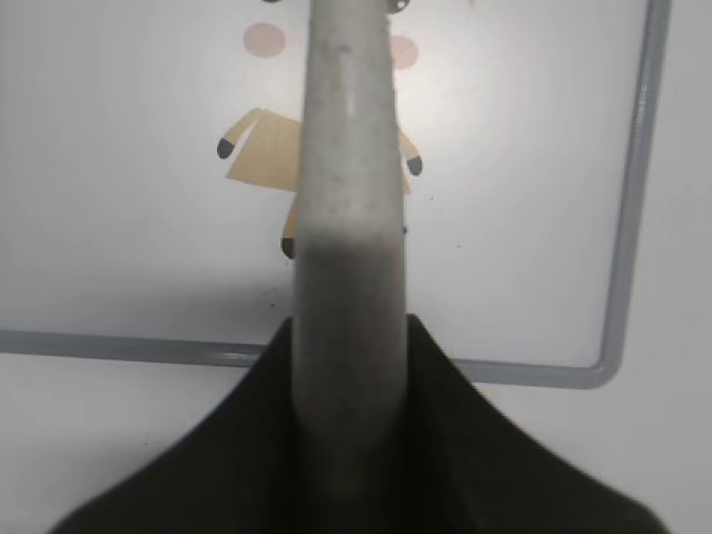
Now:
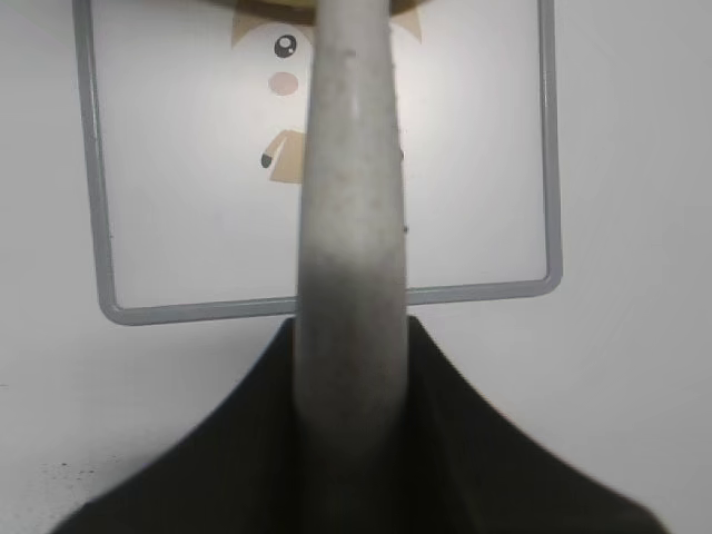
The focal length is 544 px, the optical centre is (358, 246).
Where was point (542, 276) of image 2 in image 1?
[592, 363]
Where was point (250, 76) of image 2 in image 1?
[219, 25]
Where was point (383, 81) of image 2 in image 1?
moved
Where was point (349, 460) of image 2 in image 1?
moved
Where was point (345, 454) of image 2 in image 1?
moved
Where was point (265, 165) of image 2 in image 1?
[223, 155]
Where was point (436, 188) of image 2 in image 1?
[461, 220]
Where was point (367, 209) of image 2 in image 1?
moved
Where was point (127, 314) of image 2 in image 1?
[8, 335]
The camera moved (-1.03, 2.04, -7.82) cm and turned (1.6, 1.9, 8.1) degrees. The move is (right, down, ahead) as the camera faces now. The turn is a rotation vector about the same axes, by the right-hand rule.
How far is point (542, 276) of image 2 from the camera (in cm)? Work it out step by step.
Same point in image 1: (592, 363)
Lens distortion: small
With the camera's turn undone = (592, 363) rotated by (-1.6, -1.9, -8.1) degrees = (587, 344)
Parallax in y = 344 − 276 = 68 px
Pixels from centre = 344 − 246 = 98 px
Depth = (focal length × move down − pixels from centre × move ahead) ÷ parallax = (544 × 2.04 − 98 × (-7.82)) ÷ 68 = (1109.76 − (-766.36)) ÷ 68 = 1876.12 ÷ 68 = 27.6 cm
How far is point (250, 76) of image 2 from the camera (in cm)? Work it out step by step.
Same point in image 1: (219, 25)
Lens distortion: small
With the camera's turn undone = (219, 25) rotated by (-1.6, -1.9, -8.1) degrees = (172, 63)
Parallax in x = 172 − 250 = -78 px
Pixels from centre = 172 − 358 = -186 px
Depth = (focal length × move right − pixels from centre × move ahead) ÷ parallax = (544 × (-1.03) − (-186) × (-7.82)) ÷ (-78) = (-560.32 − 1454.52) ÷ (-78) = -2014.84 ÷ (-78) = 25.8 cm
